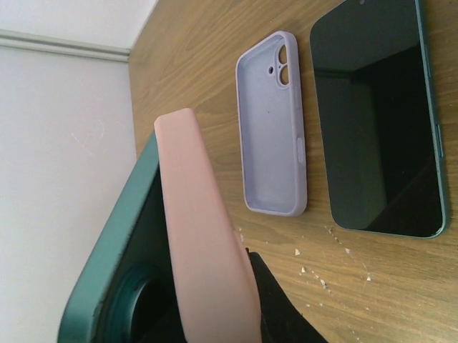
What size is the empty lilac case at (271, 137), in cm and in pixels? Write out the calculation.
Real span: about 15.2 cm
Edge pixels: (265, 39), (277, 215)
Span in the image = sqrt((277 - 265)^2 + (215 - 39)^2) = 176 px
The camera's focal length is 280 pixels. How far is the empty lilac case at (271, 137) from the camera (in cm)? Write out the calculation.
Depth = focal length * real span / span in the image = 280 * 15.2 / 176 = 24.2 cm
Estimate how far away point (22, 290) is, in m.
0.60
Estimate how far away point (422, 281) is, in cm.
15.7
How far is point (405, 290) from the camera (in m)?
0.17
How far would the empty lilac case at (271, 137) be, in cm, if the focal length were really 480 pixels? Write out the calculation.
Depth = focal length * real span / span in the image = 480 * 15.2 / 176 = 41.5 cm
